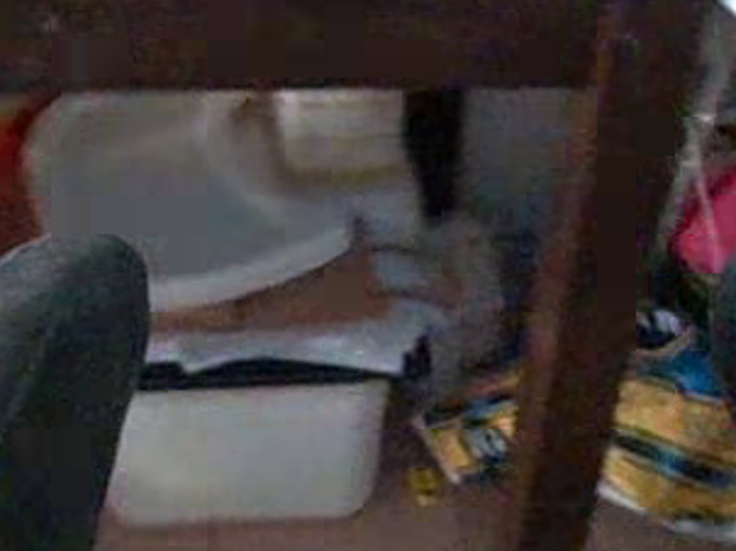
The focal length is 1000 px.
Does point (617, 291) or point (196, 525) sit farther from the camera? -> Point (196, 525).
Of point (127, 376) and point (266, 169), which is a longer way from the camera? -> Point (266, 169).
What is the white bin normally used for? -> It is normally used for holding or storing things.
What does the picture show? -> A blurry view past a dark wooden frame shows white plastic containers, a yellow and blue patterned item and something bright pink, with dark rounded shapes at the sides.
Report the depth value at the white bin at (227, 383). No need to be exact. -> Around 37 inches.
Please identify which of point (659, 447) and point (388, 252) is nearest the camera. -> Point (659, 447).
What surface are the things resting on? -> A brownish floor.
